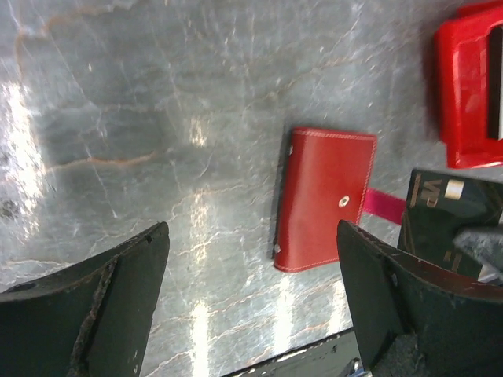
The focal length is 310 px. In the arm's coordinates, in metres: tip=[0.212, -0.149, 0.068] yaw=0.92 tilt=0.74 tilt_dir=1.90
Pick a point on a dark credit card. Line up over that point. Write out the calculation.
Dark credit card: pixel (444, 202)
Going straight down, the gripper lands at: (211, 198)
Offset right in the picture ≈ 0.136 m
Offset up in the picture ≈ -0.003 m
Picture right, in the arm's axes = (cos(yaw), sin(yaw)) = (cos(0.92), sin(0.92)) = (0.606, 0.796)
Picture up, in the arm's axes = (-sin(yaw), cos(yaw)) = (-0.796, 0.606)
Move = offset right × picture right + offset up × picture up = 0.136 × (0.606, 0.796) + (-0.003) × (-0.796, 0.606) = (0.085, 0.106) m
New position = tip + move = (0.212, -0.149) + (0.085, 0.106) = (0.297, -0.043) m
Length of the move = √(0.085² + 0.106²) = 0.136 m
Lined up already (within 0.02 m)? 0.136 ≥ 0.02, so no
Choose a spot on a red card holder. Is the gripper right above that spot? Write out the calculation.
Red card holder: pixel (328, 168)
Going straight down, the gripper lands at: (211, 198)
Offset right in the picture ≈ 0.081 m
Offset up in the picture ≈ 0.015 m
Picture right, in the arm's axes = (cos(yaw), sin(yaw)) = (cos(0.92), sin(0.92)) = (0.606, 0.796)
Picture up, in the arm's axes = (-sin(yaw), cos(yaw)) = (-0.796, 0.606)
Move = offset right × picture right + offset up × picture up = 0.081 × (0.606, 0.796) + 0.015 × (-0.796, 0.606) = (0.037, 0.074) m
New position = tip + move = (0.212, -0.149) + (0.037, 0.074) = (0.249, -0.075) m
Length of the move = √(0.037² + 0.074²) = 0.083 m
Lined up (within 0.02 m)? 0.083 ≥ 0.02, so no
